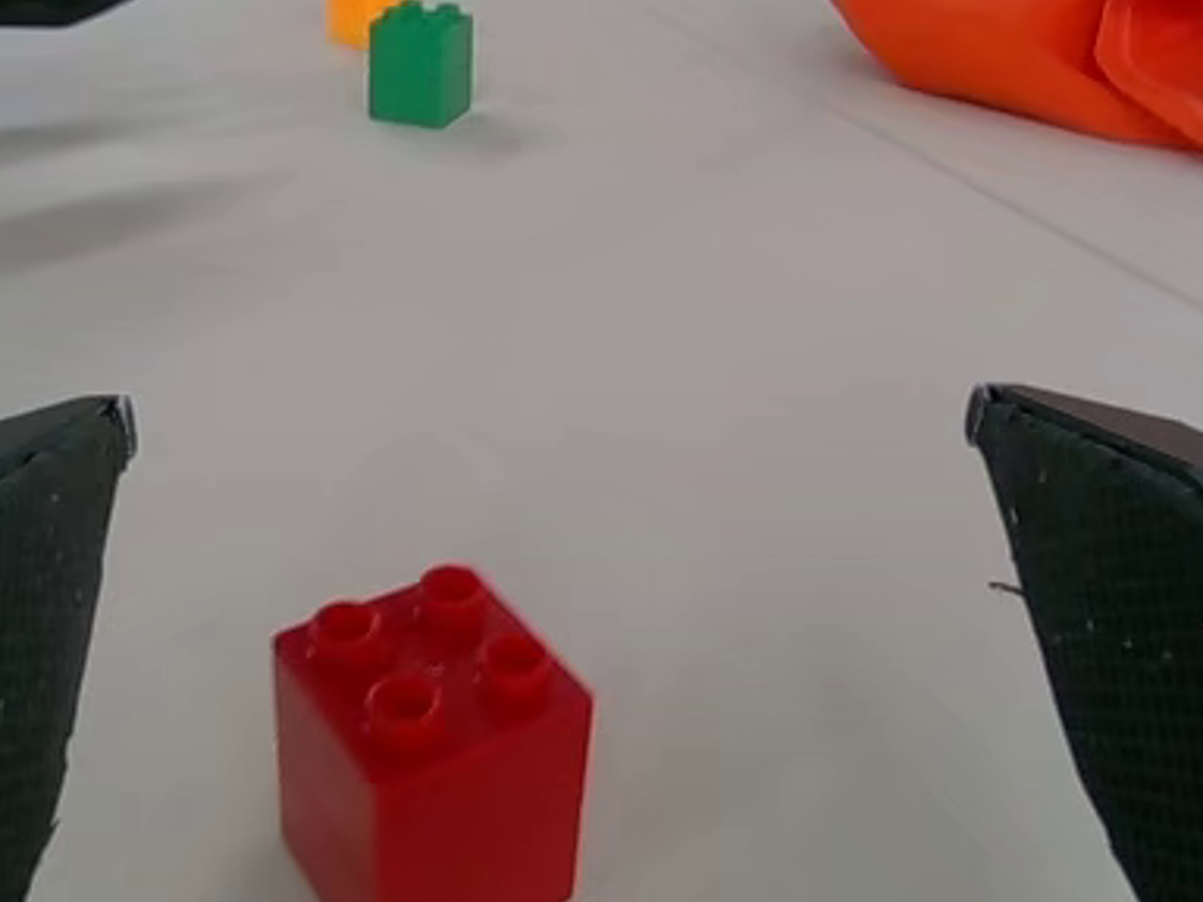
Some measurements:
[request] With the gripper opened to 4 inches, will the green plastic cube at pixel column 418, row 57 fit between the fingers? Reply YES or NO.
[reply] YES
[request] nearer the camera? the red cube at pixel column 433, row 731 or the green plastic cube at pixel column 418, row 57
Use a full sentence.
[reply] Between the red cube at pixel column 433, row 731 and the green plastic cube at pixel column 418, row 57, the one closer to the camera is the red cube.
